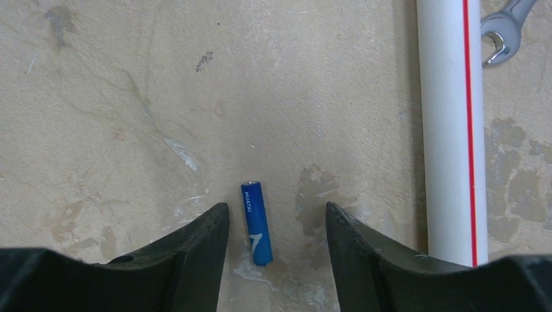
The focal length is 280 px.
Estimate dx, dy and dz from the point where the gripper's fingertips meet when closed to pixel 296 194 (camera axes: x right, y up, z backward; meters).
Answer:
(0.010, 0.008, -0.004)

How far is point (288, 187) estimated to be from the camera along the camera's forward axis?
15.2 centimetres

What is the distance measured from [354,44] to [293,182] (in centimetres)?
7.9

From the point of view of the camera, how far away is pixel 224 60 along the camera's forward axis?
147 mm

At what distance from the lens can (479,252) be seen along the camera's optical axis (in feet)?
0.419

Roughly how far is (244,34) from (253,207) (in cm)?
9.0

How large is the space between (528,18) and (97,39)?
226mm

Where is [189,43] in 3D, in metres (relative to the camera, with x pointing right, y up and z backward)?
(-0.048, 0.061, -0.147)

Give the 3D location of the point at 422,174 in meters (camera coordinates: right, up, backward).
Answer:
(0.076, -0.008, -0.151)

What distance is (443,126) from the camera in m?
0.125

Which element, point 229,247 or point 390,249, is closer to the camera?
point 390,249

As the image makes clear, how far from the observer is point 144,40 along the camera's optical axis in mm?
147

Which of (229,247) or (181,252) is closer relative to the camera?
(181,252)

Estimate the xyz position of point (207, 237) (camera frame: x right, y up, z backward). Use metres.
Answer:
(-0.026, -0.028, -0.101)

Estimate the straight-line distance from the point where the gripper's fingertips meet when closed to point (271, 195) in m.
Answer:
0.009

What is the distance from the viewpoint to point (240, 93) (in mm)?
149

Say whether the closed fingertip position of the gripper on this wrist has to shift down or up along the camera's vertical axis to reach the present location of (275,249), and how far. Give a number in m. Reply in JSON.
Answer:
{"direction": "down", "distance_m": 0.023}

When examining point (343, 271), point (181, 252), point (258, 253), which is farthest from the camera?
point (258, 253)

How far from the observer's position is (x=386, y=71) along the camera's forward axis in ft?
0.483

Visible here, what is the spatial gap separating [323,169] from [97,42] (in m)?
0.137

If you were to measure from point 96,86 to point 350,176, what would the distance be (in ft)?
0.471

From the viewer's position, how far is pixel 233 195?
0.152m

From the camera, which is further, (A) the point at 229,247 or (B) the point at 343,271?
(A) the point at 229,247

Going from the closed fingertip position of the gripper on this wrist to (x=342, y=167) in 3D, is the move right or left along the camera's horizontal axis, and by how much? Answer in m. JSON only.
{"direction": "right", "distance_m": 0.034}

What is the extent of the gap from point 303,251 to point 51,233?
0.458 feet

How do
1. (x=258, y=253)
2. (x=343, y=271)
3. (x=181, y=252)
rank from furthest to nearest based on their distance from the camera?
(x=258, y=253)
(x=343, y=271)
(x=181, y=252)

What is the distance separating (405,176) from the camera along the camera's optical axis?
0.496 ft
